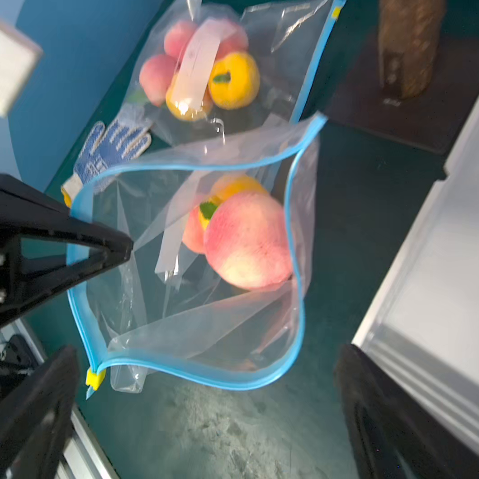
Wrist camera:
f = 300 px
Q1. How far in front of the tool tip does the peach at (245, 233) sit along the tool axis, ignoring sideways offset?
A1. Approximately 15.1 cm.

Q2. Should the end effector go left or right so it's aligned with the peach at (245, 233)?
A2. My answer: right.

